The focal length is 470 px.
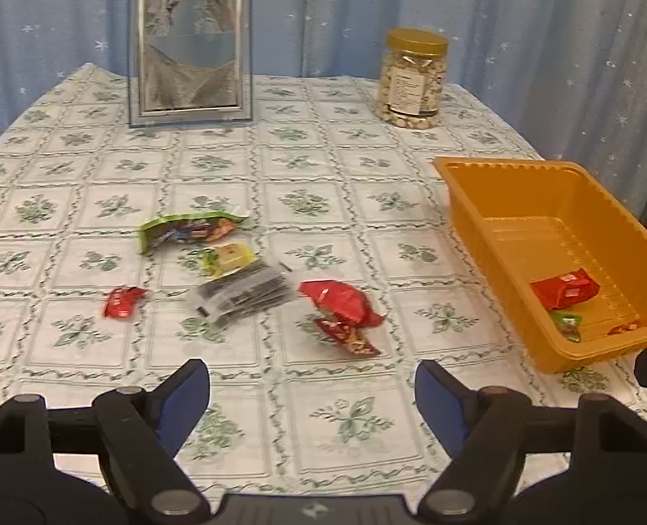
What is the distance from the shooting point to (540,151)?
107.2 cm

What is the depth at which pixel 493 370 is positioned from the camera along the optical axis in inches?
13.77

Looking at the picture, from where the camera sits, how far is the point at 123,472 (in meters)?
0.066

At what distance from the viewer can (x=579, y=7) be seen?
0.826m

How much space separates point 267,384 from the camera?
0.325 m

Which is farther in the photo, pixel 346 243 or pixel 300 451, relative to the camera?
pixel 346 243

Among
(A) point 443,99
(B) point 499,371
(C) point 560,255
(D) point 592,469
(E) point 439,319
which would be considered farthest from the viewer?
(A) point 443,99

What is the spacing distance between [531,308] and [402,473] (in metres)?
0.148

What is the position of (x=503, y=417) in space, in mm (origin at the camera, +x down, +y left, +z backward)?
(32, -37, -87)

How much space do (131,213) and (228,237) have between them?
11.3 centimetres

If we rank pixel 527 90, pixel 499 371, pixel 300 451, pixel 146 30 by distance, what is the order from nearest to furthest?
pixel 300 451 → pixel 499 371 → pixel 146 30 → pixel 527 90

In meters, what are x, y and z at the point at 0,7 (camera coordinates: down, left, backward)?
(-0.499, 0.634, -0.657)

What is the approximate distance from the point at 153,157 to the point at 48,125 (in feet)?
0.728

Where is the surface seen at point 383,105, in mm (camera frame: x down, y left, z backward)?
(-242, -93, -691)

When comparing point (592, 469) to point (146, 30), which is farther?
point (146, 30)

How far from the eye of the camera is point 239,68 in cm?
60.5

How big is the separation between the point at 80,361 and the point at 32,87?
0.768 metres

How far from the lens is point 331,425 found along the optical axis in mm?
304

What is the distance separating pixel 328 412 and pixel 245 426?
57 mm

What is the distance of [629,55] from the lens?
1.001 m

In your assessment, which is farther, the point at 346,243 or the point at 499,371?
the point at 346,243

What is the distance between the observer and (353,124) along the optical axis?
26.59 inches
